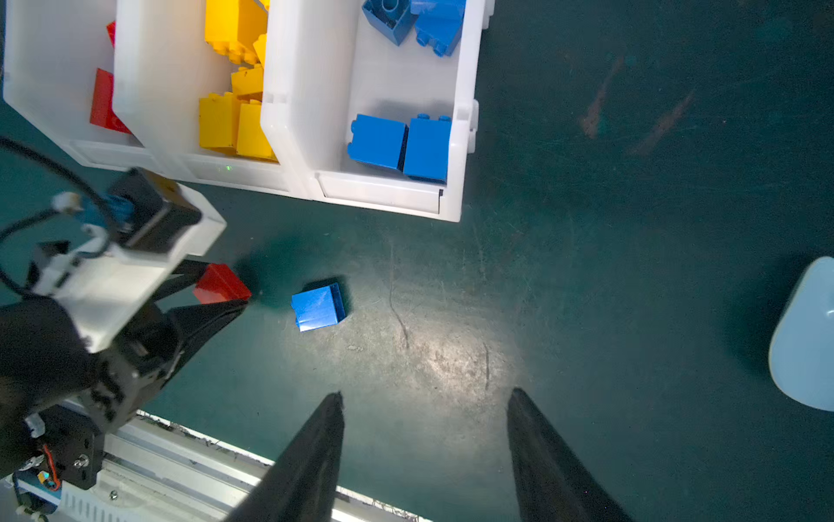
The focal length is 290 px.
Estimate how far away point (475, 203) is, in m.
0.24
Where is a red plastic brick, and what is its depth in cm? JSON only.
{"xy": [218, 287], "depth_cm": 25.7}
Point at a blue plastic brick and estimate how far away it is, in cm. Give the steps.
Position in the image: (317, 305)
Endpoints: (296, 313), (341, 302)
Size in pixels = √((341 - 296)² + (313 - 302)²) = 46 px
True size ≈ 4.1 cm
Depth = focal length × true size / size in pixels = 290 × 4.1 / 46 = 25.8 cm
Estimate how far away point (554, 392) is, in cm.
23.5
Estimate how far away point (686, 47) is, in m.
0.21
